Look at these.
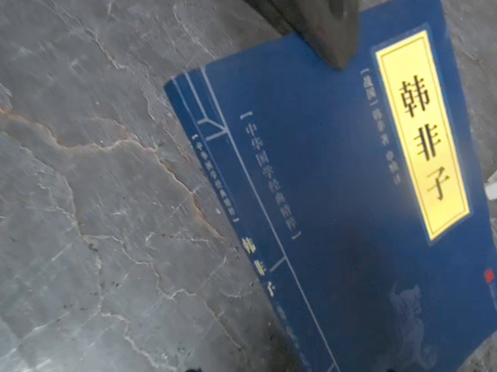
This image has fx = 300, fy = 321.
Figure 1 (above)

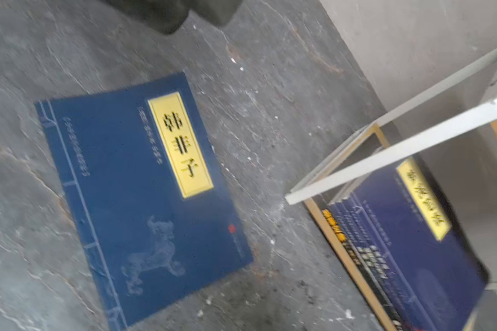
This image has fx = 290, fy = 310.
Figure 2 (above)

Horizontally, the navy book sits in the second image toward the left.
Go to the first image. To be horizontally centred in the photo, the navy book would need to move left.
